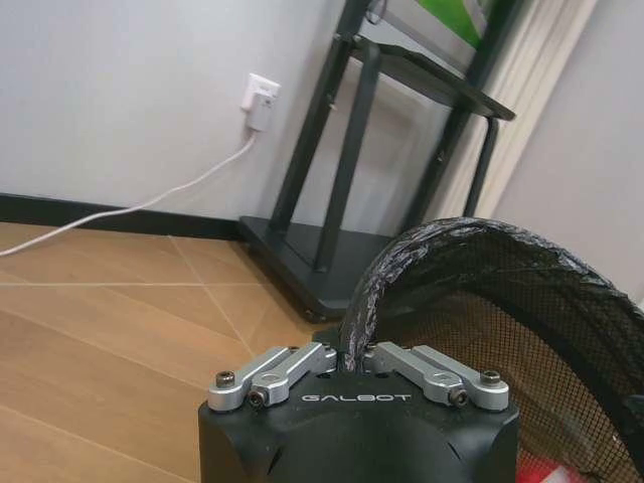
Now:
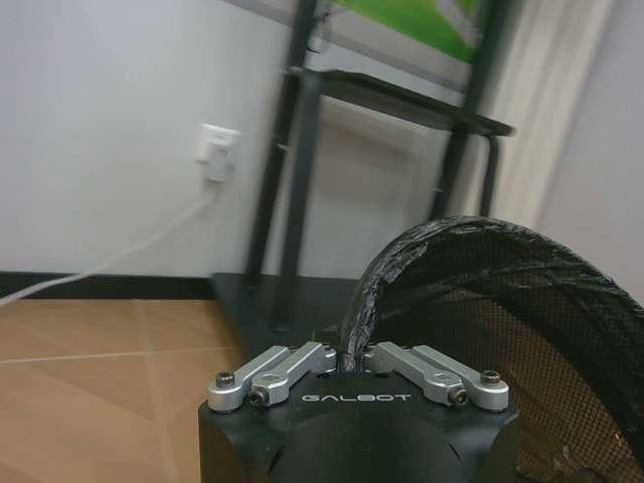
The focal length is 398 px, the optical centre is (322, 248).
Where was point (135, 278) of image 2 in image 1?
[173, 215]
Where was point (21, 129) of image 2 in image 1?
[89, 59]
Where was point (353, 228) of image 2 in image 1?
[358, 186]
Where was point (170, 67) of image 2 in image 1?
[231, 15]
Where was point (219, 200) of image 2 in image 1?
[254, 149]
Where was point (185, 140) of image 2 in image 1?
[234, 88]
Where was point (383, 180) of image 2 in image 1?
[389, 144]
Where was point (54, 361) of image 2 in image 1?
[131, 286]
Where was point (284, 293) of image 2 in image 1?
[328, 239]
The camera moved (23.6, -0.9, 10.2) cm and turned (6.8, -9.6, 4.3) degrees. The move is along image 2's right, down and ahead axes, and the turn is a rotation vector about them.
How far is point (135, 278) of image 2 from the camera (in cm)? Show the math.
In image 1: (173, 215)
Lens distortion: small
Corrected for the turn = (173, 215) rotated by (-6.8, 9.6, -4.3) degrees = (245, 271)
Disparity in x = 245 - 135 = 110 px
Pixels from centre = 245 - 322 = -77 px
Depth = (focal length * move right - pixels from centre * move ahead) / disparity = (398 * 23.6 - (-77) * 10.2) / 110 = (9392.8 - (-785.4)) / 110 = 10178.2 / 110 = 92.5 cm
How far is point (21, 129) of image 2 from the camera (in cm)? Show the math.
In image 1: (89, 59)
Lens distortion: small
Corrected for the turn = (89, 59) rotated by (-6.8, 9.6, -4.3) degrees = (169, 139)
Disparity in x = 169 - 21 = 148 px
Pixels from centre = 169 - 322 = -153 px
Depth = (focal length * move right - pixels from centre * move ahead) / disparity = (398 * 23.6 - (-153) * 10.2) / 148 = (9392.8 - (-1560.6)) / 148 = 10953.4 / 148 = 74.0 cm
